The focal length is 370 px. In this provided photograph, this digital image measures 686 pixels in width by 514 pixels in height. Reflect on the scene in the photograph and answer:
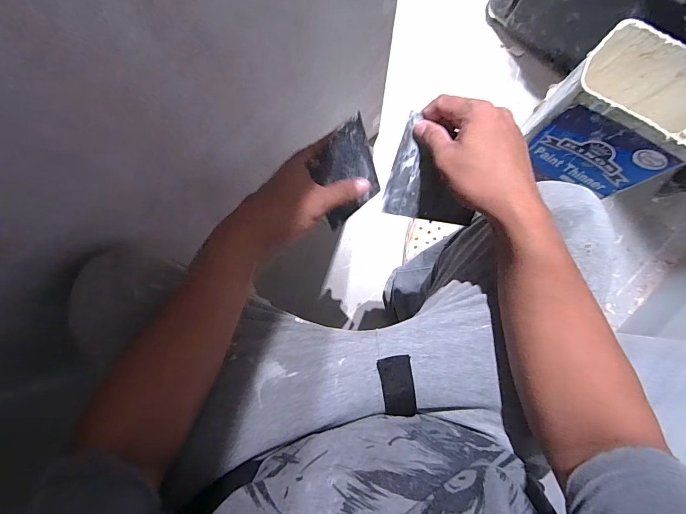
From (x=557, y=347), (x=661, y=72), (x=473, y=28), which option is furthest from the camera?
(x=473, y=28)

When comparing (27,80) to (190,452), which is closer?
(27,80)

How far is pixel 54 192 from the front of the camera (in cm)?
32.1

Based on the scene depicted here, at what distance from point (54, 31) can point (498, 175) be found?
32.3 cm

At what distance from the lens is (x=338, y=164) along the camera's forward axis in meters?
0.38

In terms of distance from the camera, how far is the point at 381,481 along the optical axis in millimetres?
308

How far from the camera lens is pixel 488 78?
3.010 feet

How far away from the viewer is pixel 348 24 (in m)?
0.46

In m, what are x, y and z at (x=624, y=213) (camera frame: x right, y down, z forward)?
(0.639, -0.100, 0.844)

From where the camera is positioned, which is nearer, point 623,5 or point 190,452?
point 190,452

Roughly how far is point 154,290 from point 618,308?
34.89 inches

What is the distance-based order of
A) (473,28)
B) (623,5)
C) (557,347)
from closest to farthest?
1. (557,347)
2. (623,5)
3. (473,28)

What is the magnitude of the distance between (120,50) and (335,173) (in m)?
0.20

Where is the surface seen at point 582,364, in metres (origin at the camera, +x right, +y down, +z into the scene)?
(0.190, 0.085, 0.295)

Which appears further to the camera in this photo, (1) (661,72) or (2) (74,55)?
(1) (661,72)

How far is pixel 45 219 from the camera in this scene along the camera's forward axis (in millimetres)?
338

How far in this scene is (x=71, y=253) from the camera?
384 millimetres

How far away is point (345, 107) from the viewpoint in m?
0.61

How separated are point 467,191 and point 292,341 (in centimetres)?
22.6

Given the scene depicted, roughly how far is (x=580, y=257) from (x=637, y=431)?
146 millimetres

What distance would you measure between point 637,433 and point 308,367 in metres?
0.28

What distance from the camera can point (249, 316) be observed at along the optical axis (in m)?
0.40

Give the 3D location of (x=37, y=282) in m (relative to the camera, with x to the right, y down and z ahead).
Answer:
(-0.314, 0.026, 0.381)
